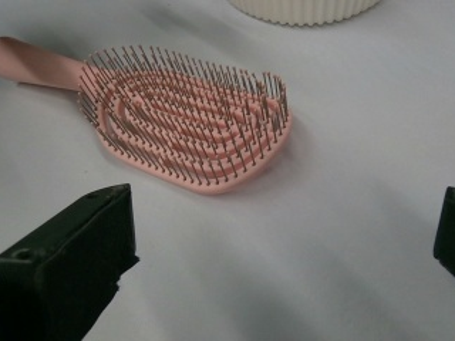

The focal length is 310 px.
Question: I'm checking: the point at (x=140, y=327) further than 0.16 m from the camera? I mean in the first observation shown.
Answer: No.

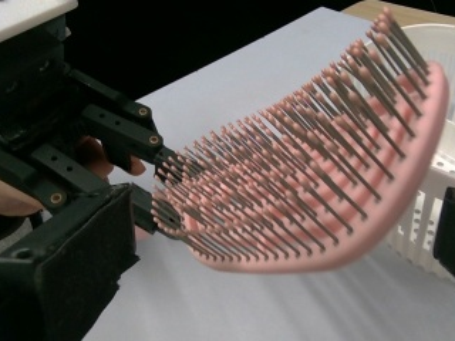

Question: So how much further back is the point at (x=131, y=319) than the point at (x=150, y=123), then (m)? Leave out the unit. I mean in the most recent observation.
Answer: 0.051

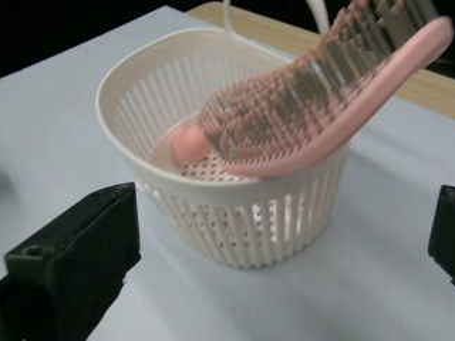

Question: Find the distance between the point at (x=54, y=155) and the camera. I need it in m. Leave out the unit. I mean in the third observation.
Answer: 0.318

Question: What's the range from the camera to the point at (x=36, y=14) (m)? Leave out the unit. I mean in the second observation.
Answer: 0.132

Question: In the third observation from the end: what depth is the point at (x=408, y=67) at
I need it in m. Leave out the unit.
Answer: 0.184

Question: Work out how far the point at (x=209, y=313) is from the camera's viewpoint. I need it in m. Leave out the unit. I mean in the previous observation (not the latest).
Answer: 0.223

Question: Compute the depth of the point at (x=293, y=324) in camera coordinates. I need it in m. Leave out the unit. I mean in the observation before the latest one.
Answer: 0.198

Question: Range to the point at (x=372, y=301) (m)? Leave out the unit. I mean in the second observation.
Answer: 0.191

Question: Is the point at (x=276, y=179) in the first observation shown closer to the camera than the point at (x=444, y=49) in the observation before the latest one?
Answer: Yes.

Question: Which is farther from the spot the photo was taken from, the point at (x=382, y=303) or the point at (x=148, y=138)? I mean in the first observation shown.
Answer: point at (x=148, y=138)

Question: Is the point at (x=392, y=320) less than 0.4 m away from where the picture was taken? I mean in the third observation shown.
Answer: Yes.

